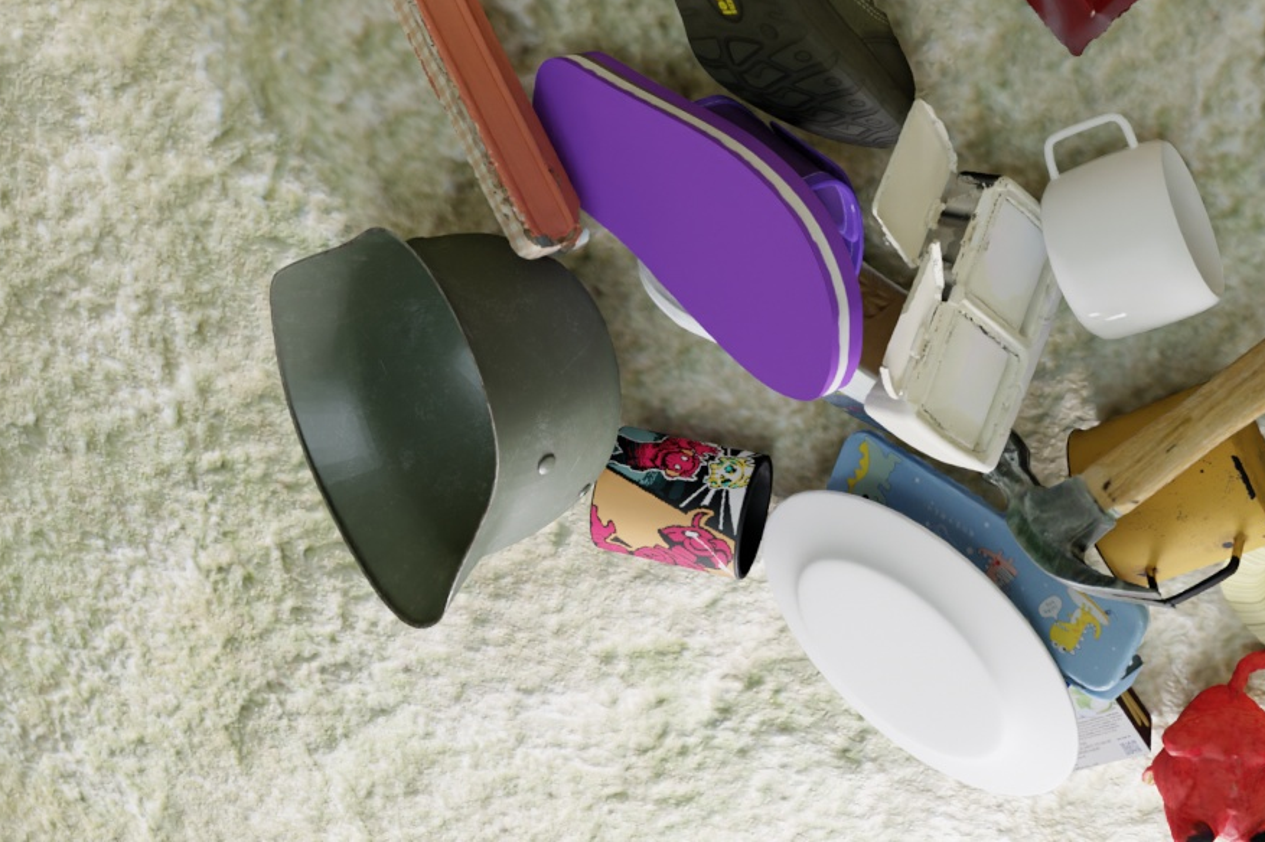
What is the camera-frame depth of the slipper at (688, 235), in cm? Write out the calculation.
Opposite edges: (545, 61), (855, 371)
Actual size across the line of sight ≈ 23.7 cm
Size in pixels = √((855 − 545)² + (371 − 61)²) = 438 px
Focal length ≈ 1320 px
Depth = focal length × actual size ÷ size in pixels = 1320 × 23.7 ÷ 438 = 71.4 cm
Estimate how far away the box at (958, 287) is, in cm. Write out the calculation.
Opposite edges: (930, 104), (916, 449)
Actual size across the line of sight ≈ 17.4 cm
Size in pixels = √((930 − 916)² + (449 − 104)²) = 345 px
Depth = focal length × actual size ÷ size in pixels = 1320 × 17.4 ÷ 345 = 66.6 cm
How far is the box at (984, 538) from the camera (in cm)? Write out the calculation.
Opposite edges: (835, 464), (1140, 667)
Actual size across the line of sight ≈ 21.9 cm
Size in pixels = √((1140 − 835)² + (667 − 464)²) = 366 px
Depth = focal length × actual size ÷ size in pixels = 1320 × 21.9 ÷ 366 = 79.0 cm
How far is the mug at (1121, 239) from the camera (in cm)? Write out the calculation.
Opposite edges: (1087, 119), (1157, 328)
Actual size across the line of sight ≈ 11.5 cm
Size in pixels = √((1157 − 1087)² + (328 − 119)²) = 220 px
Depth = focal length × actual size ÷ size in pixels = 1320 × 11.5 ÷ 220 = 69.0 cm
